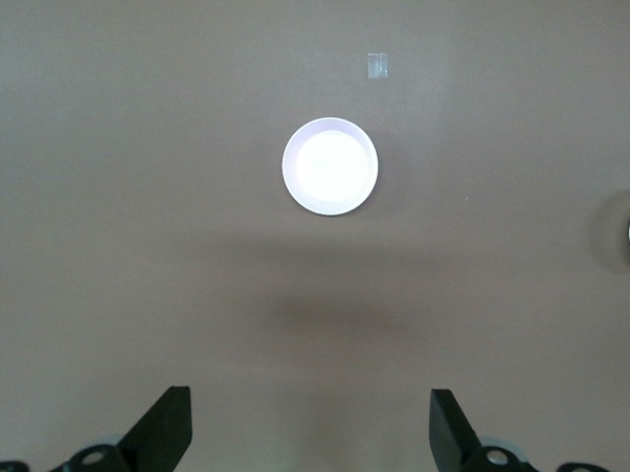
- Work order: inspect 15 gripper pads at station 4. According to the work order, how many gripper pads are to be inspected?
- The work order calls for 15 gripper pads to be inspected.
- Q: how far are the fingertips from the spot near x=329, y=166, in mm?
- 410 millimeters
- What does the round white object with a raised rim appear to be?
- A small bowl or dish
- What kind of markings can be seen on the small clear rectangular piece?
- Pale vertical streaks
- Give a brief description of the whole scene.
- A plain grey-brown surface holds a round white item with a small clear rectangle above it. Two black gripper fingers reach in from the bottom corners, soft shadows fall across the middle, and something barely shows at the right edge.
